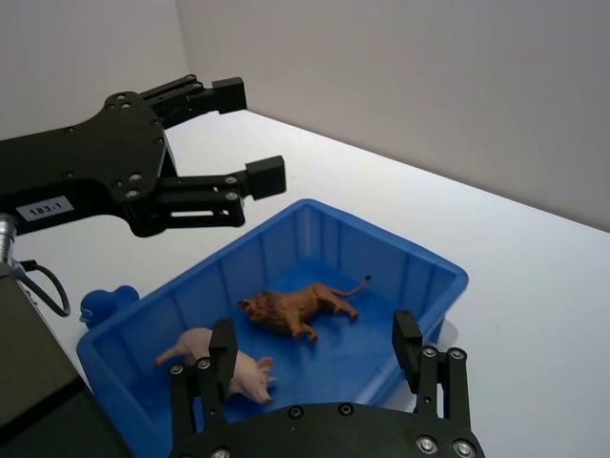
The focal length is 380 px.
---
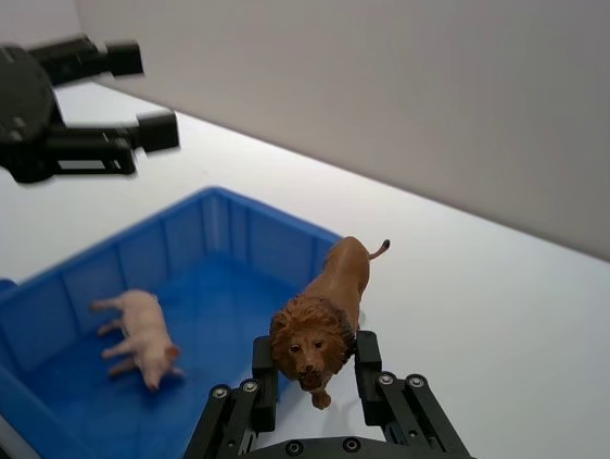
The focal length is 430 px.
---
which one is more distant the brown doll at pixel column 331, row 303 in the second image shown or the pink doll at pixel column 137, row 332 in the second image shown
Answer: The pink doll
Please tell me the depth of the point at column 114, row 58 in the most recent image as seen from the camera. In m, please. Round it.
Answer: About 0.26 meters
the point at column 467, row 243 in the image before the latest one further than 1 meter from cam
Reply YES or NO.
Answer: NO
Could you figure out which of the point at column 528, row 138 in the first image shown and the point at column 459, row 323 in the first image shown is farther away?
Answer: The point at column 528, row 138 in the first image shown
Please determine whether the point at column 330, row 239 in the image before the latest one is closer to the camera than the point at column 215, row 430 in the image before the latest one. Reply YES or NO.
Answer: NO
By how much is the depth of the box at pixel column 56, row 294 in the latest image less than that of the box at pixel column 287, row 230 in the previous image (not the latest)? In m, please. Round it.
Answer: 0.07 meters
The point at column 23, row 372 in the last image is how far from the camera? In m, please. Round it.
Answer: About 0.30 meters
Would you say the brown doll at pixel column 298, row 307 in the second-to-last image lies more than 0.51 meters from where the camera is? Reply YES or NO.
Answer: NO
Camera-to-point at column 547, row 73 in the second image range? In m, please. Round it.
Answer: About 0.45 meters
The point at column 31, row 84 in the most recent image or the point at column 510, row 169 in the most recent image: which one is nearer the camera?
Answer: The point at column 31, row 84 in the most recent image
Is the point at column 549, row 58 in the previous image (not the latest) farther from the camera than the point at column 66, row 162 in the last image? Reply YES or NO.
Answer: YES
